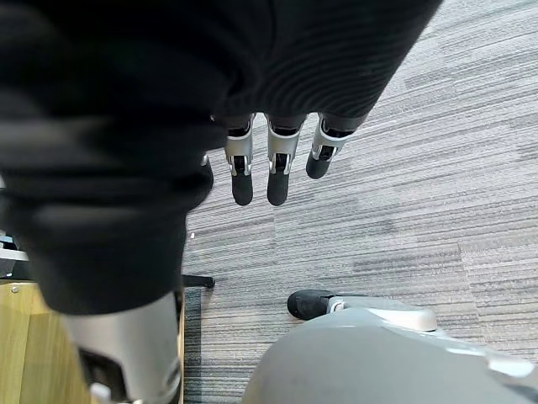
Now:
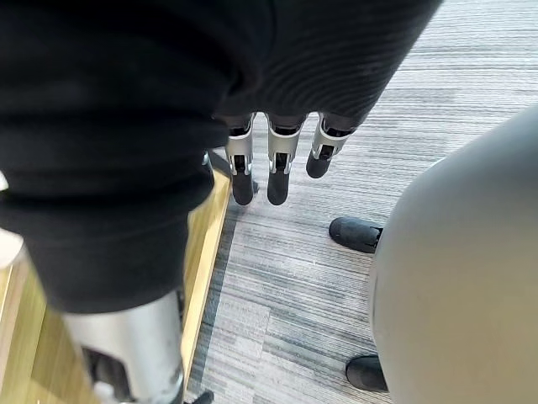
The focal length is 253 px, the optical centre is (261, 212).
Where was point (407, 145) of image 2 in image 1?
[327, 212]
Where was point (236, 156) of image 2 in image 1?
on the gripper
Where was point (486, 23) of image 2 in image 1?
hidden
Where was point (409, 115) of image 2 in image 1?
[322, 187]
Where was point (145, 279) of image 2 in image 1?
on the gripper
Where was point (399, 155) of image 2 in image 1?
[324, 222]
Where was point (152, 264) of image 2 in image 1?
on the gripper
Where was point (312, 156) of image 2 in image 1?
on the gripper
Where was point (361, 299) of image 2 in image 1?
hidden
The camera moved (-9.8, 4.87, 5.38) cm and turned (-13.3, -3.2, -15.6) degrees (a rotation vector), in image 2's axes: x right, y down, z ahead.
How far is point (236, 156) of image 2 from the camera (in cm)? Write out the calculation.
Match in image 1: it moves with the camera, so can't triangulate
Depth by eye ≈ 14.4 cm
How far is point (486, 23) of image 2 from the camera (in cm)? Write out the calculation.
Match in image 1: hidden, so can't triangulate
Depth by eye ≈ 49.5 cm
